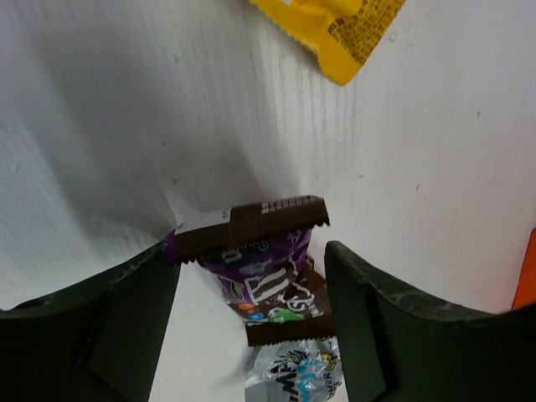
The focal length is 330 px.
Input: Is the yellow packet near [335, 25] within 0.05 meters of the gripper's line of approach? Yes or no?
Output: No
Input: How much reach is still needed along the approach axis to get level with the yellow packet near [335, 25]? Answer in a sentence.
Output: The forward offset of the yellow packet near [335, 25] from the gripper's fingertips along the gripper's pointing direction is 0.029 meters.
Input: Is the fingertip distance to the silver-blue packet near [297, 373] shorter than 0.1 meters? Yes or no?
Output: No
Input: sideways offset the dark purple packet near [268, 276] vs gripper
Answer in a sentence.
Output: The off-center distance of the dark purple packet near [268, 276] from the gripper centerline is 0.008 meters right.
